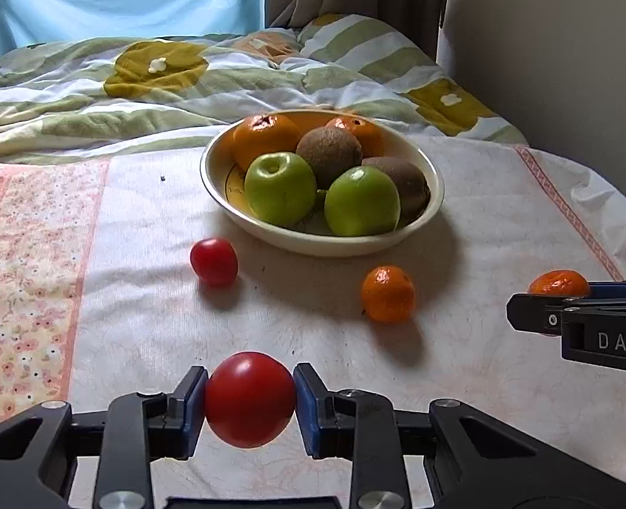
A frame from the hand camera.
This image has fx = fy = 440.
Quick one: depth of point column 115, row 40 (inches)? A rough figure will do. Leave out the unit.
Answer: 40
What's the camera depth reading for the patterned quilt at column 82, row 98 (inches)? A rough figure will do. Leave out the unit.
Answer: 35
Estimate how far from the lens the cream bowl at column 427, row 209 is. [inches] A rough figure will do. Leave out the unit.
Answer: 13
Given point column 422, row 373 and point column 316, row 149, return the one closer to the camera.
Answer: point column 422, row 373
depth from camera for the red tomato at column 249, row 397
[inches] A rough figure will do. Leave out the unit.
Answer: 5
